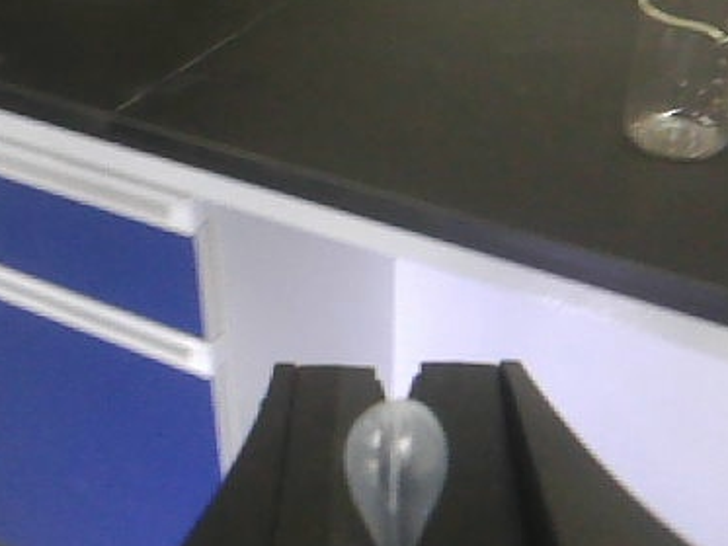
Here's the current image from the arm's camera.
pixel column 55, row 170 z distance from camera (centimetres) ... 76.1
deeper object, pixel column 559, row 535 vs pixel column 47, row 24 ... pixel column 47, row 24
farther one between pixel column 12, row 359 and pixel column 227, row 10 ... pixel column 12, row 359
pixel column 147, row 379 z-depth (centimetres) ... 86.1
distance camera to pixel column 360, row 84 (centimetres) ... 70.5
